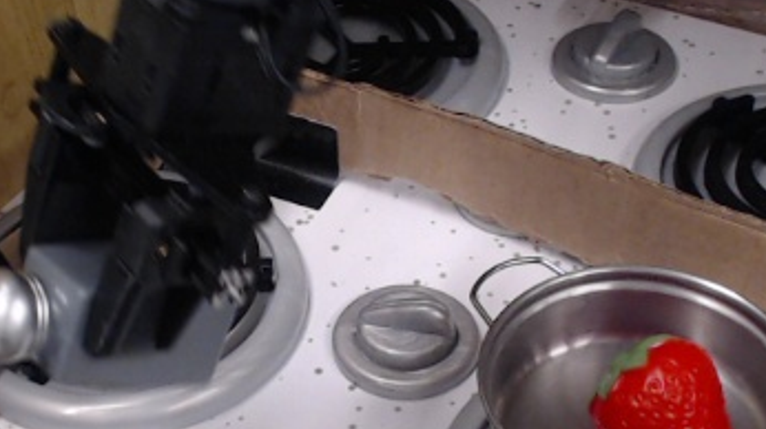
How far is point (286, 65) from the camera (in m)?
0.35
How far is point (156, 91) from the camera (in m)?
0.33
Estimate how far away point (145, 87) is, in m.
0.34
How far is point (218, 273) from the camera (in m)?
0.33
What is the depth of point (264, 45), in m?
0.34
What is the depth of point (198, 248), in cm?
33.8
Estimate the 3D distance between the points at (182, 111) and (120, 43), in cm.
2.4
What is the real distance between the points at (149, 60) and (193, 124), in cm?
2.1
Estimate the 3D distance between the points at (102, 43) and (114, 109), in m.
0.04
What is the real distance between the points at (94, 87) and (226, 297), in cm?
6.9
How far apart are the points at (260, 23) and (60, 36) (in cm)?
6.7
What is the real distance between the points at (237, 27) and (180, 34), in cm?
1.6
